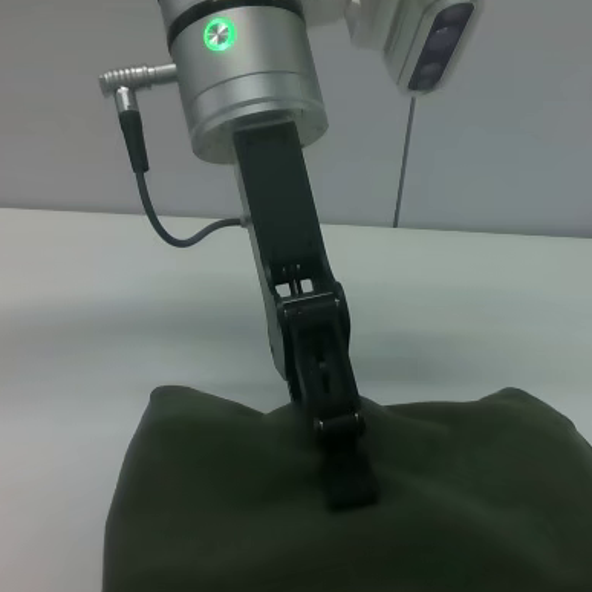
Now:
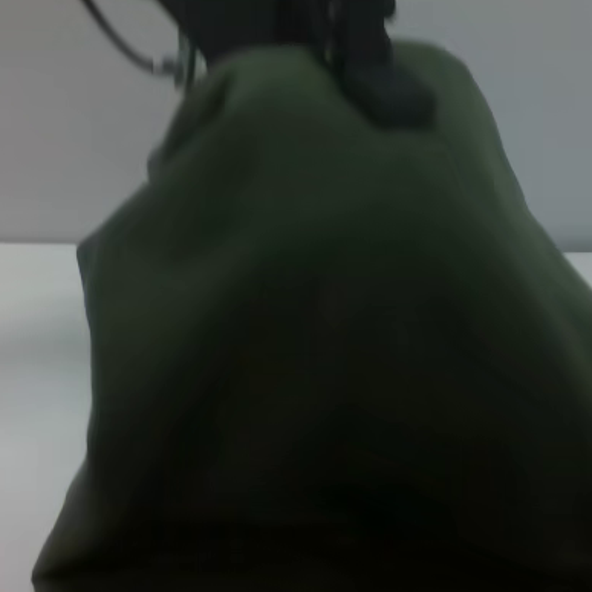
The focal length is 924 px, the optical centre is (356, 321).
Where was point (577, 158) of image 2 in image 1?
out of view
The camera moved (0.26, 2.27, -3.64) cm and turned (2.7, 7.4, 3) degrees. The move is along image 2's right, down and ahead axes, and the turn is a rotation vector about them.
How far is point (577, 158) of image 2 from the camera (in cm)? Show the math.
In image 1: out of view, so can't triangulate
Depth ~ 88.8 cm
